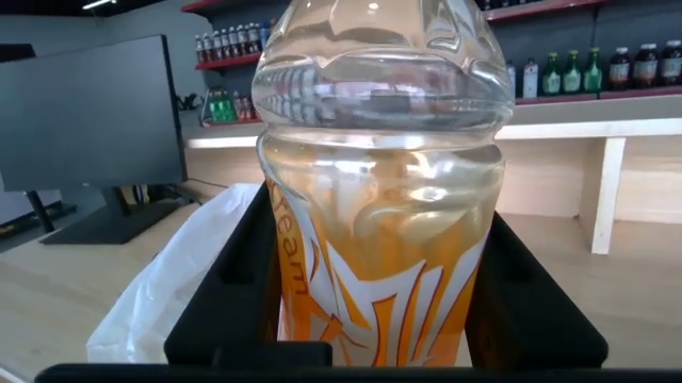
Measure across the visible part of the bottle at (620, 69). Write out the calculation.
Actual size ≈ 18.9 cm
Endpoints: (620, 47), (620, 89)
Size in the image = 89 − 47 = 42 px
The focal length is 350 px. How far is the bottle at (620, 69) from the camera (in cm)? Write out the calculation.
Depth = focal length × actual size / size in the image = 350 × 18.9 / 42 = 157.5 cm
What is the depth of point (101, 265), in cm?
65.3
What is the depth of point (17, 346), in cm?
47.2
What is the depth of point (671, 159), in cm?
46.2
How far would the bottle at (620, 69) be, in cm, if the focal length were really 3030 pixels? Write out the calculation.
Depth = focal length × actual size / size in the image = 3030 × 18.9 / 42 = 1363.5 cm
